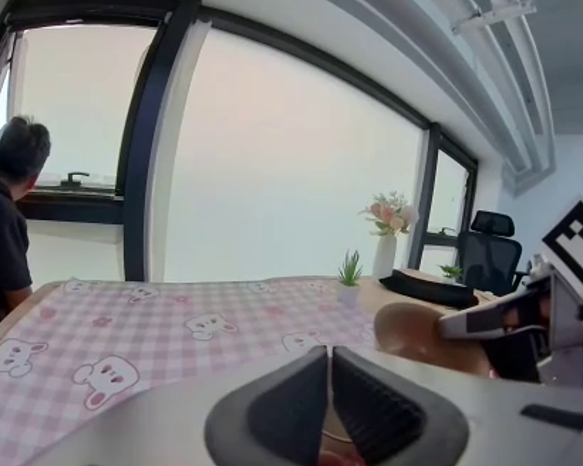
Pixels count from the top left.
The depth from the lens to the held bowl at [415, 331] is 0.19 m.
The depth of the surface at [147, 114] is 0.67 m.
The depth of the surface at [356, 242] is 1.27 m.
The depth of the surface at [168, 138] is 0.81 m.
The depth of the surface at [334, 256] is 1.22 m.
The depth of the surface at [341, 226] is 1.21 m.
